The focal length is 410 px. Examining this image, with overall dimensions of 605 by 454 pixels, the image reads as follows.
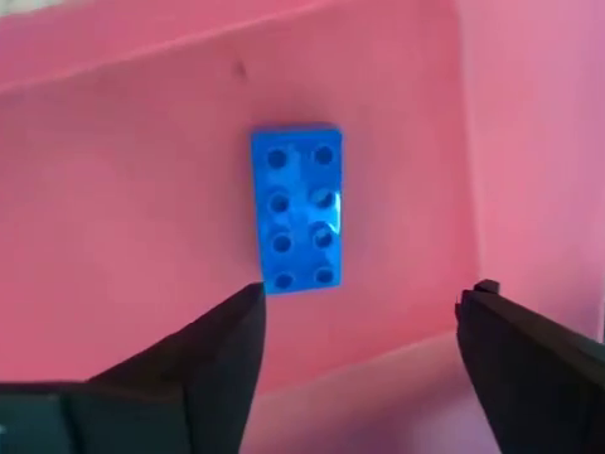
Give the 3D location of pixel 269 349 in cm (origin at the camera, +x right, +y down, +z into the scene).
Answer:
(-1.6, 6.0, 20.0)

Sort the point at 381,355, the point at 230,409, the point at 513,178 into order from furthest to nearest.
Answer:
the point at 381,355
the point at 513,178
the point at 230,409

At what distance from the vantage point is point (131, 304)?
7.03 inches

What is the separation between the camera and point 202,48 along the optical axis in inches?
5.71

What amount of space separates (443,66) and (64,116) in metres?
0.143

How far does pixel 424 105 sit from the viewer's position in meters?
0.167

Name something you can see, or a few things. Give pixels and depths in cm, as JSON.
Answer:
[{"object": "blue block", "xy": [296, 207], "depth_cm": 15.8}]

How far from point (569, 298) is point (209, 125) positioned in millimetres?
213

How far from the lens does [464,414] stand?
8.66 inches

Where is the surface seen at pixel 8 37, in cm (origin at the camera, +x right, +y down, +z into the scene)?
(-9.5, -6.1, 13.4)

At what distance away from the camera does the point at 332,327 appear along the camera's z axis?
0.663ft

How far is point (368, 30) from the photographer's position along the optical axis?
0.152 metres

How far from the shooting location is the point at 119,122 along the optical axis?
0.491 ft

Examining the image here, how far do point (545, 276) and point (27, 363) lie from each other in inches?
10.08

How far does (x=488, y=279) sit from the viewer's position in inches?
8.11

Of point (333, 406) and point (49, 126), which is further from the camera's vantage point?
point (333, 406)

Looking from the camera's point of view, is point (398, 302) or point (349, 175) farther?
point (398, 302)
